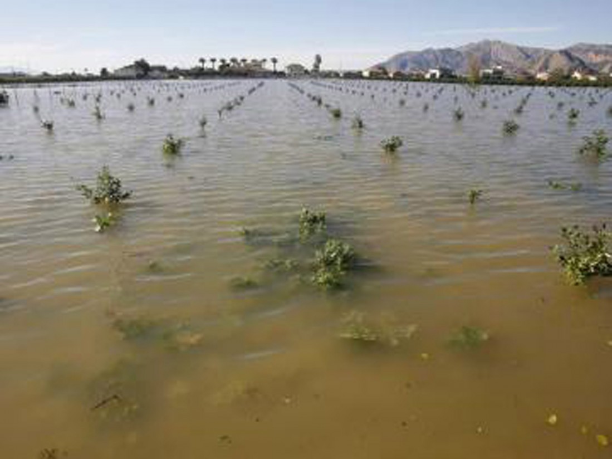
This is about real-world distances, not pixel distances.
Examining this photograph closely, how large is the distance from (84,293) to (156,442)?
347 centimetres

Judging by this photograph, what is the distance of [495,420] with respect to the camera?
5207 millimetres

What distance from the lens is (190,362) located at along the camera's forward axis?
608 centimetres

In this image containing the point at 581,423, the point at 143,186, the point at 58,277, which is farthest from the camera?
the point at 143,186

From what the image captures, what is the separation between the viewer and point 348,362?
612cm

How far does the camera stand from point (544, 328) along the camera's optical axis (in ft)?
22.6

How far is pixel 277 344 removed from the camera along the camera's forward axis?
650 cm

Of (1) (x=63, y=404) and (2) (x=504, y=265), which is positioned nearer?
(1) (x=63, y=404)

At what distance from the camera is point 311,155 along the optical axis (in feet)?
61.6

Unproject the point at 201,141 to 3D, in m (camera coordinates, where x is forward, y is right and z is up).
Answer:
(22.61, -4.31, 3.65)

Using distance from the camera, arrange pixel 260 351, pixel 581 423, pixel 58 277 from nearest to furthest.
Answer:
pixel 581 423 → pixel 260 351 → pixel 58 277

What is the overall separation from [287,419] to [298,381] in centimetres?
62

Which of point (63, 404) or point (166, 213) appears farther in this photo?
point (166, 213)

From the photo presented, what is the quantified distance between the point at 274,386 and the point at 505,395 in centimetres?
237

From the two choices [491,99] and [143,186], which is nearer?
[143,186]

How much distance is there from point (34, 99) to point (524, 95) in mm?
50147

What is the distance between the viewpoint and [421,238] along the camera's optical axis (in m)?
10.0

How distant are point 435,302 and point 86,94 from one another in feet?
205

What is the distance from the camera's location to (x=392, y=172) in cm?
1603

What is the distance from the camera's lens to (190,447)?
16.1 ft

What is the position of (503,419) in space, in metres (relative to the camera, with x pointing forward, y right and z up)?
(5.22, 1.89, -1.82)

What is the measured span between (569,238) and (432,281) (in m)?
2.32

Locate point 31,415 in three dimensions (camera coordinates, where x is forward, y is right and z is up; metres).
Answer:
(5.30, -2.67, -1.80)
